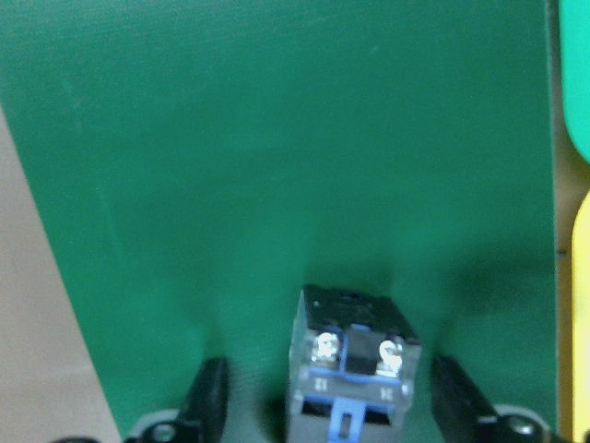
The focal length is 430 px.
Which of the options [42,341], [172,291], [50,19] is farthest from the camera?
[42,341]

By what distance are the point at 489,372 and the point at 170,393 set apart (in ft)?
0.344

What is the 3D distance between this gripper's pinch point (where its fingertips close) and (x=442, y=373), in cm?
4.3

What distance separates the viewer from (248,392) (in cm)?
13.8

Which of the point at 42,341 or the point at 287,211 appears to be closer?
the point at 287,211

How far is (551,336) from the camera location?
13.9 centimetres

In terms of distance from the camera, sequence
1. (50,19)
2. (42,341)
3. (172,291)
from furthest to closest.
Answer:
(42,341), (172,291), (50,19)

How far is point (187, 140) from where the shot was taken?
11.6cm

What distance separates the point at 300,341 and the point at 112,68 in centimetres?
8.7

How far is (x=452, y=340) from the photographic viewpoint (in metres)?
0.137

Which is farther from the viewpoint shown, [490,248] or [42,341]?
[42,341]

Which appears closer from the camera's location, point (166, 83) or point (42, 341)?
point (166, 83)

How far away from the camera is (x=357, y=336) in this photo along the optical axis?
0.107 m

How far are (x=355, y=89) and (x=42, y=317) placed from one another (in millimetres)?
186

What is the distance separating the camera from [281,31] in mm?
111

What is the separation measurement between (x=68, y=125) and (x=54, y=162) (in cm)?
1.1

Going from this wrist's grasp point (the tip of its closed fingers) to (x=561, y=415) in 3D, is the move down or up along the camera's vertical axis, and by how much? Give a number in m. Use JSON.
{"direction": "down", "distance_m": 0.038}

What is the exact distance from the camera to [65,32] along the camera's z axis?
0.352 ft

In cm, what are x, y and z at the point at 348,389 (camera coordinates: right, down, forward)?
(1.2, 4.3, 10.8)

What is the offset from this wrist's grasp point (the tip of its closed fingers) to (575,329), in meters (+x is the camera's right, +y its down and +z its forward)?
(0.117, -0.009, 0.037)

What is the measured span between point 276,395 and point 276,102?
9.2 centimetres

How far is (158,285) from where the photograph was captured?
0.414 ft

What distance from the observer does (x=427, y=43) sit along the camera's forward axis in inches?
4.47

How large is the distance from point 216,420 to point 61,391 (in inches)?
5.09

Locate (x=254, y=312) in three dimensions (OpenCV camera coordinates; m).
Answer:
(-0.014, 0.029, 0.131)

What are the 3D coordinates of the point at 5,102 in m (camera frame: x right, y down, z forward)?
(-0.077, -0.030, 0.111)

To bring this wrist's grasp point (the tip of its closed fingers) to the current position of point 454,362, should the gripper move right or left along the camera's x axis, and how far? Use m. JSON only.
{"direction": "right", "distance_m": 0.040}
